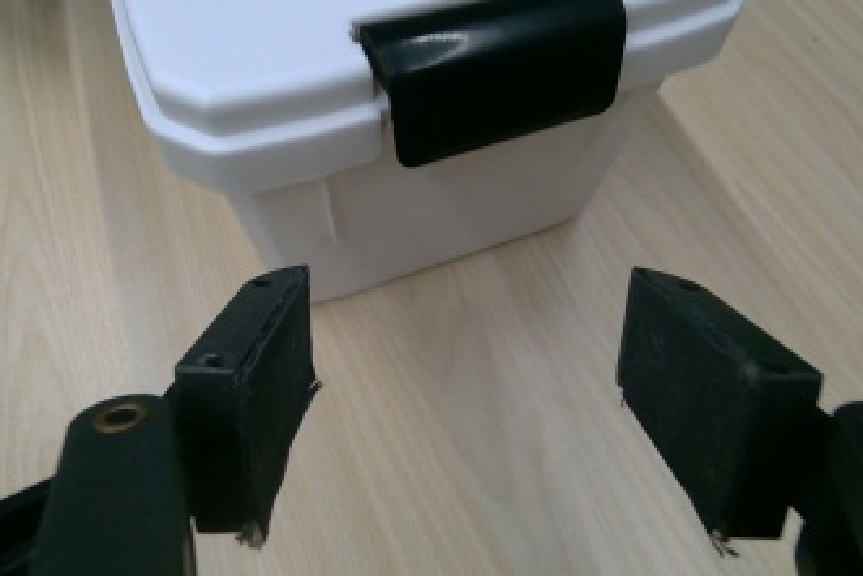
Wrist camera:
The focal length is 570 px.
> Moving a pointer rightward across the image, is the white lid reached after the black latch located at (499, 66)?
no
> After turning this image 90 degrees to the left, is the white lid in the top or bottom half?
bottom
